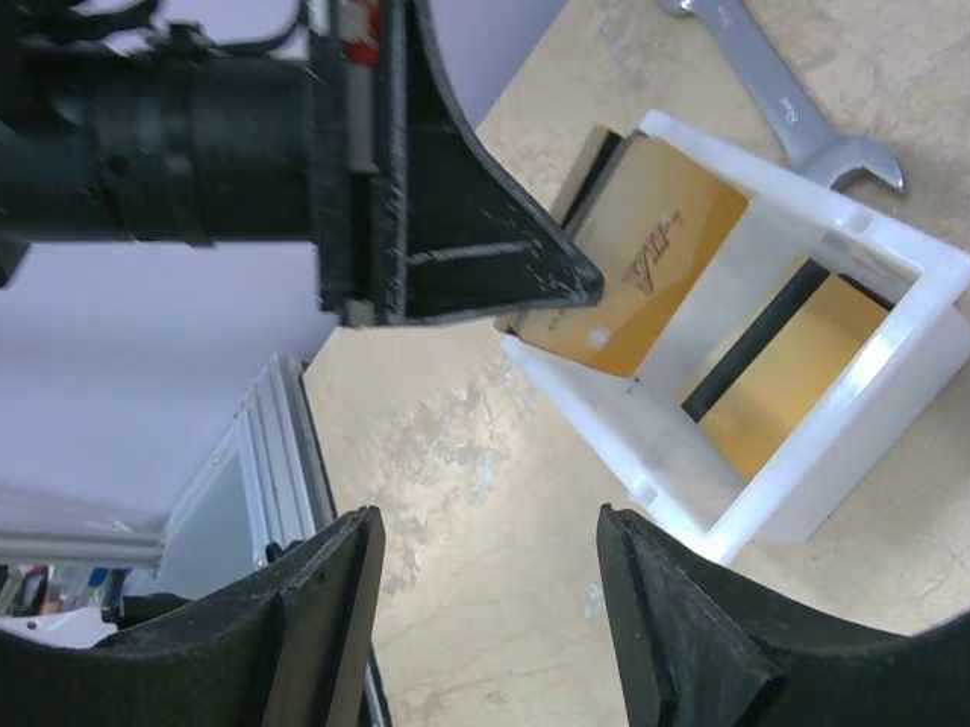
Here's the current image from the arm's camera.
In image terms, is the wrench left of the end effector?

Nope

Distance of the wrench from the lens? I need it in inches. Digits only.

11.3

